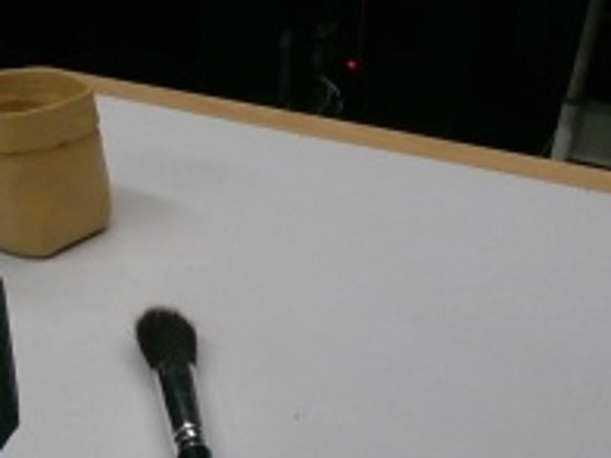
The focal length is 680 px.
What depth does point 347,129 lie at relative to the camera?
0.559 meters

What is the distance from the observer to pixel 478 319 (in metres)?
0.297

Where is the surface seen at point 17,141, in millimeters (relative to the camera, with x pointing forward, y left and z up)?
(309, 133, 40)

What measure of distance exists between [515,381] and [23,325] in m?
0.205

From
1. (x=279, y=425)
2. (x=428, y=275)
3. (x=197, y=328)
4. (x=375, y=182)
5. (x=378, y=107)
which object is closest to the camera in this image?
(x=279, y=425)

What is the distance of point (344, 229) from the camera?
372 millimetres

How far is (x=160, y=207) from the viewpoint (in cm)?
39.2

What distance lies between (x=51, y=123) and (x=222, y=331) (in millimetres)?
127

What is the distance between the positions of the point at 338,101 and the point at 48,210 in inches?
69.17

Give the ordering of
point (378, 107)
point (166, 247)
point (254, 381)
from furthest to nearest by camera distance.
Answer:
point (378, 107), point (166, 247), point (254, 381)

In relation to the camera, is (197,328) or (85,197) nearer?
(197,328)

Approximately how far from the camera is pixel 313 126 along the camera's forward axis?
566 millimetres

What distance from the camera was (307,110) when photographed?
2.024 meters

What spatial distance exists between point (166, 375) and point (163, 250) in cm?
11.8

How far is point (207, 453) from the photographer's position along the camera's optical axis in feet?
0.684

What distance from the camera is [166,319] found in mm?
263

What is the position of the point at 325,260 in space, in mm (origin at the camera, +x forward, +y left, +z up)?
(341, -10, -16)

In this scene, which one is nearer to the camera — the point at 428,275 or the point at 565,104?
the point at 428,275

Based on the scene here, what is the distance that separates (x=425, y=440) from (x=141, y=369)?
11.2 centimetres

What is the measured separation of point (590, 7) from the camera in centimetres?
149.8

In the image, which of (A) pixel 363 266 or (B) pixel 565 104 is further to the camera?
(B) pixel 565 104

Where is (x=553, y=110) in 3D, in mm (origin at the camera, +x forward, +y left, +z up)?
(1725, -614, 292)

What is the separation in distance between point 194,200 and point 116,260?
0.077 m
